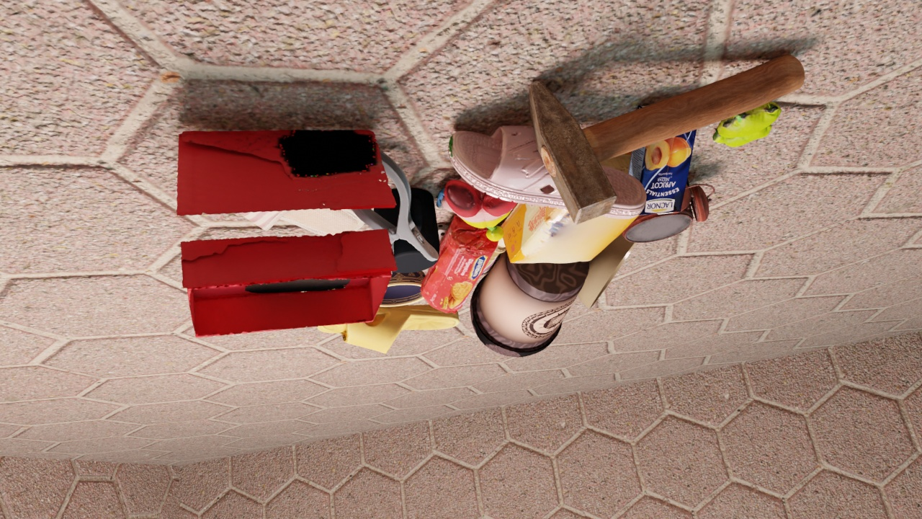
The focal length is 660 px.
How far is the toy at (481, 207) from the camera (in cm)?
88.7
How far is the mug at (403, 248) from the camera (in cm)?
89.3
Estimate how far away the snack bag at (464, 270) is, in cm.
101.4
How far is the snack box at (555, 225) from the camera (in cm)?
91.9
